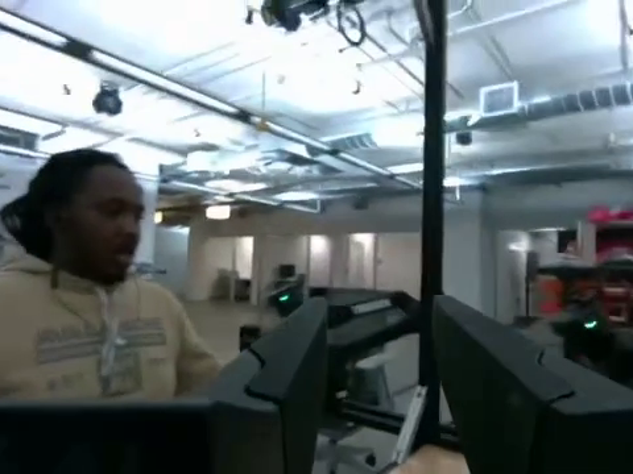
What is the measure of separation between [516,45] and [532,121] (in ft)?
3.449

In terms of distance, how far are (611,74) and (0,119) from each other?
5204 mm

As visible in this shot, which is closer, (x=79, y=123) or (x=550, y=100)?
(x=550, y=100)

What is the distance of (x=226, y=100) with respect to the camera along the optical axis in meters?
3.769

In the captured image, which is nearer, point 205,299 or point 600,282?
point 600,282

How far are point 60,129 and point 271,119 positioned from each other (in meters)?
2.118

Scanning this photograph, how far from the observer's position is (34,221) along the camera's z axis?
2.198 ft

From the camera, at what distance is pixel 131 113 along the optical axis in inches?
156.52

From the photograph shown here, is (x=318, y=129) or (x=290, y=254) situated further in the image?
(x=290, y=254)

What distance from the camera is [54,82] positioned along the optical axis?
11.547ft

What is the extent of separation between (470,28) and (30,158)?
408.9cm

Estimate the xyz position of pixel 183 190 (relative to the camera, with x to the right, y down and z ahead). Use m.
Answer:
(-1.491, -0.528, 4.901)

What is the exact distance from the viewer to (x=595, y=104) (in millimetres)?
3418

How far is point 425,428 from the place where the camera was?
79.3 centimetres

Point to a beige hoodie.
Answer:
(86, 328)

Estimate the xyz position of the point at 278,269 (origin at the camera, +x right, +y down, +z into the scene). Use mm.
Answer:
(-402, 353, 4678)

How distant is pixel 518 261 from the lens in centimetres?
476.2

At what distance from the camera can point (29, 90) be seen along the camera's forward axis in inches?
143.49
